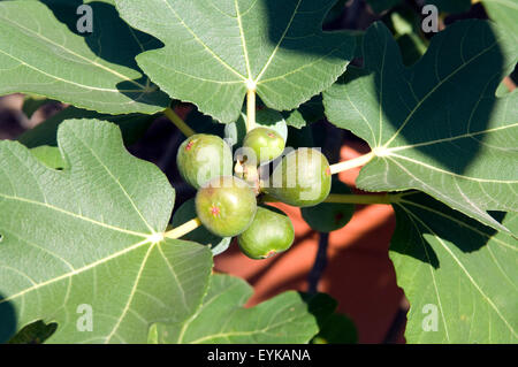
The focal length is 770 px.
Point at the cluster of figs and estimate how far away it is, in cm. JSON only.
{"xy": [251, 186], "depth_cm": 54.0}
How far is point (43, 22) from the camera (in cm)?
60.6
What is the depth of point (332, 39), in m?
0.553
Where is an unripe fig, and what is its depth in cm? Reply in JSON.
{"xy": [301, 178], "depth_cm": 50.6}
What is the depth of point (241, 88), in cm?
57.0
